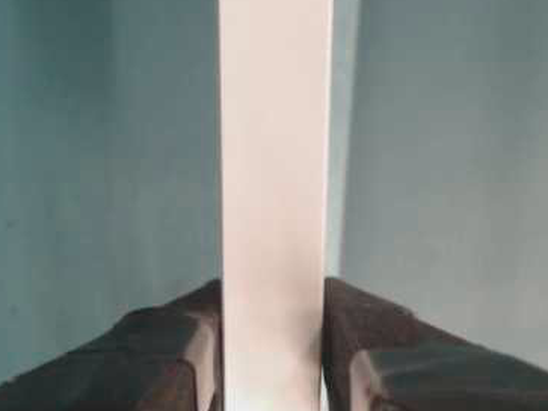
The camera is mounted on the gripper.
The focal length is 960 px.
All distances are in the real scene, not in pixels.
The distance of pixel (376, 33) from pixel (144, 108) is about 0.090 metres.
Seen from the camera, pixel (144, 108) lies at a depth of 0.362 metres.
The distance between the lens and pixel (313, 237) is 0.138 metres.
From where the picture was taken, pixel (357, 135) is about 0.353 metres away.
The distance between the lens and pixel (376, 33) is 0.342 metres.
